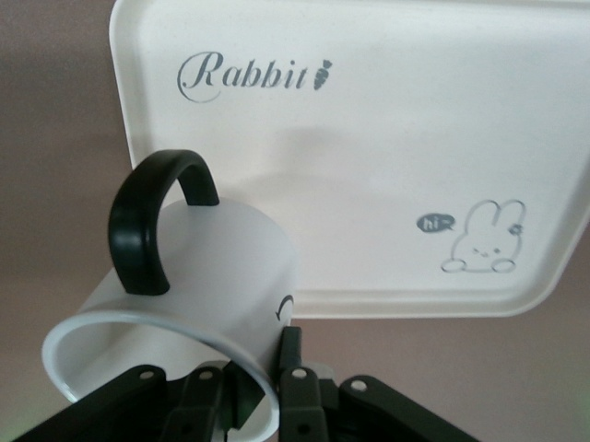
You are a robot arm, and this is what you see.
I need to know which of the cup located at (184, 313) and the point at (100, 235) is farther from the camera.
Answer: the point at (100, 235)
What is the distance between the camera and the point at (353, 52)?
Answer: 195 mm
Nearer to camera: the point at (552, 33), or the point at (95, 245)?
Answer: the point at (552, 33)
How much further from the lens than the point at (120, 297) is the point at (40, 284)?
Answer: 147 mm
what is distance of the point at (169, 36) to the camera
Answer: 186 mm
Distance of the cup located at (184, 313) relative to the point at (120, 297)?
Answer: 23 mm
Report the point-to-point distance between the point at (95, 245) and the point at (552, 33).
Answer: 311 mm
